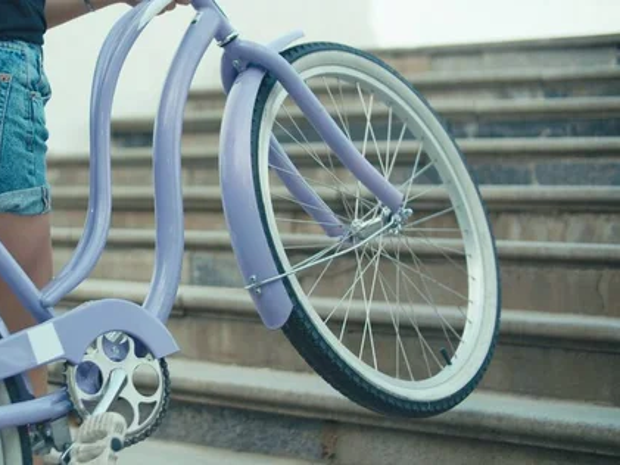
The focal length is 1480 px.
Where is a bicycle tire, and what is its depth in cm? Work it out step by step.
Position in the image: (307, 317)
Opposite edges: (327, 43), (407, 417)
Size in the image = √((407 − 327)² + (417 − 43)²) = 382 px
Physical size ≈ 59.0 cm
Depth = focal length × physical size / size in the image = 1480 × 59.0 / 382 = 228.6 cm
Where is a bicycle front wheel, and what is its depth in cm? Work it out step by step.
Position in the image: (388, 272)
Opposite edges: (317, 43), (432, 414)
Size in the image = √((432 − 317)² + (414 − 43)²) = 388 px
Physical size ≈ 72.7 cm
Depth = focal length × physical size / size in the image = 1480 × 72.7 / 388 = 277.3 cm
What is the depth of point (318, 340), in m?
2.219
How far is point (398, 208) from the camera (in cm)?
248.0
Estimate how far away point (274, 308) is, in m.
2.185
